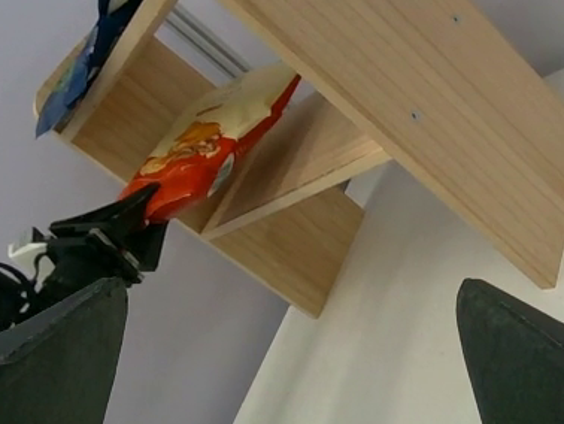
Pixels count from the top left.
What is the distance between the camera and the spot at pixel (x=30, y=387)? 3.9 inches
What is the distance between the camera and the spot at pixel (x=423, y=296)? 26.6 inches
What is the distance between the camera and the spot at pixel (x=348, y=39)? 18.0 inches
What is the distance between the camera and the spot at pixel (x=232, y=218)? 27.8 inches
What is the distance between the camera and the spot at pixel (x=93, y=418)? 5.0 inches
What is the distance between the camera and the spot at pixel (x=232, y=178)? 32.3 inches
Can you tell how far the spot at pixel (x=288, y=114) is from the camera? 31.0 inches
Give the 3D distance separating the spot at pixel (x=93, y=418) and the spot at pixel (x=348, y=39). 15.2 inches
